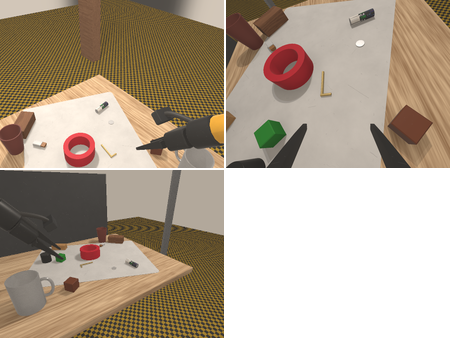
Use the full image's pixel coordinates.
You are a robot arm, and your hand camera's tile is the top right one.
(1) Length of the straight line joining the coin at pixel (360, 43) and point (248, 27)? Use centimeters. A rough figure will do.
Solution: 35 centimeters
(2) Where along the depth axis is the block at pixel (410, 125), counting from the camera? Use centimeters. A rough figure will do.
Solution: 16 centimeters
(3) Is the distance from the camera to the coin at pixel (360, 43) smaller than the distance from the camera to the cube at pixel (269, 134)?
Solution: no
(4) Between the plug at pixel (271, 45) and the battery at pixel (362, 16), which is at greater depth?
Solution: the plug
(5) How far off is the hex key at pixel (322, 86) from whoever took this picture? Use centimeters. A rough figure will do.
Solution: 27 centimeters
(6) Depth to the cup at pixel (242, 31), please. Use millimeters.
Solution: 344 millimeters
